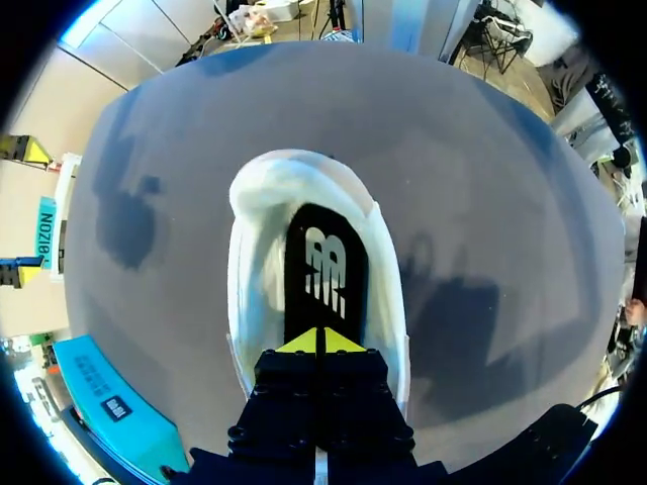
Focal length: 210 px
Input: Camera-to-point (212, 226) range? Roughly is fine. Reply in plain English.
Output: The distance between the lens and point (212, 226) is 20 centimeters.
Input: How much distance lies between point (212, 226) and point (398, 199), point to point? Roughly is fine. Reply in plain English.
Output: From point (212, 226) to point (398, 199) it is 18 centimeters.
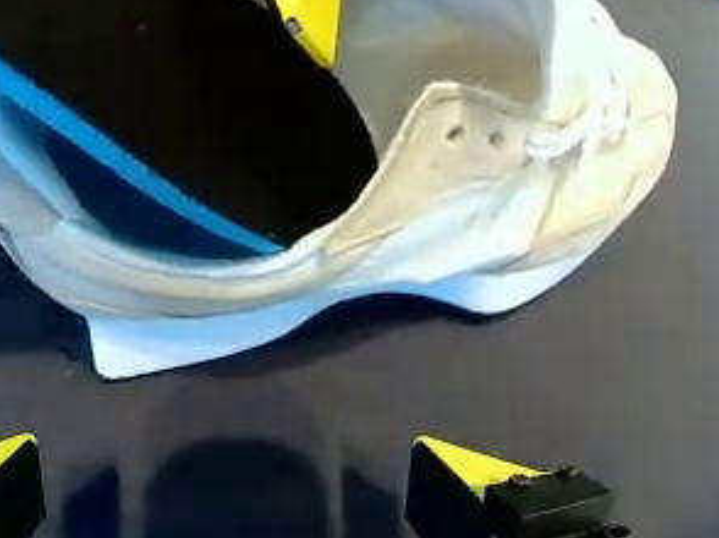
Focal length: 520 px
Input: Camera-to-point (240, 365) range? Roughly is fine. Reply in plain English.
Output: The distance between the lens and point (240, 365) is 19 centimeters.
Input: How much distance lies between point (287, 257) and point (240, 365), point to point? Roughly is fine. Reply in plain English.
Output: From point (287, 257) to point (240, 365) it is 9 centimeters.
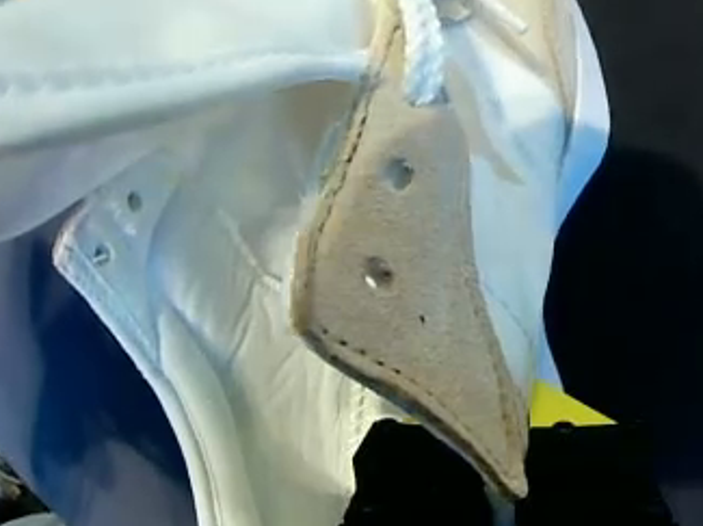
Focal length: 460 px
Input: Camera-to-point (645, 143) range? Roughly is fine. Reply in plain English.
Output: The distance between the lens and point (645, 143) is 14 centimeters.
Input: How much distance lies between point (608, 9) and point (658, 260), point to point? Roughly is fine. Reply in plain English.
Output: From point (608, 9) to point (658, 260) it is 11 centimeters.
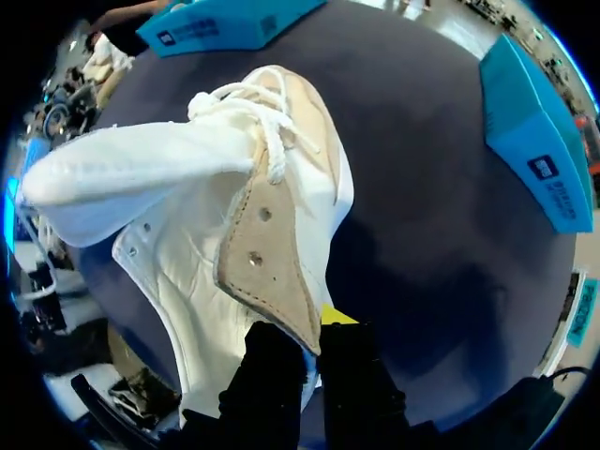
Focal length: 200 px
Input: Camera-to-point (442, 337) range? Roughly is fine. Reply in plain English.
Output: The distance between the lens and point (442, 337) is 20 centimeters.
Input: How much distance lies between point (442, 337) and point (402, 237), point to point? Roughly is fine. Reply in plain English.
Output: From point (442, 337) to point (402, 237) it is 16 centimeters.
